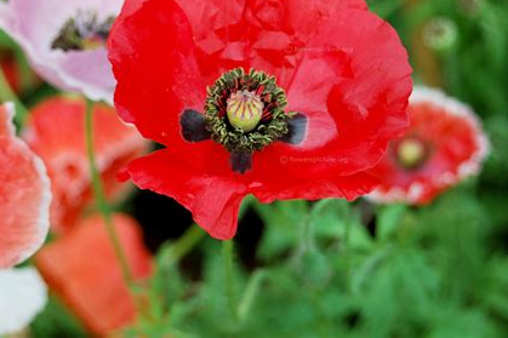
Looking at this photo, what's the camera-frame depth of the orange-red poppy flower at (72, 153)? approximately 503 mm
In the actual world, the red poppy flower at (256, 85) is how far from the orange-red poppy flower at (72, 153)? approximately 146 mm
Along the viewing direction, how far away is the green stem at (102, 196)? approximately 431 mm
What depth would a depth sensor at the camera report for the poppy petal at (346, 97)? approximately 359 mm
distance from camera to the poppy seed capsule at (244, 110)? approximately 368 mm
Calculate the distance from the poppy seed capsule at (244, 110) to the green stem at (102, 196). approximately 81 mm
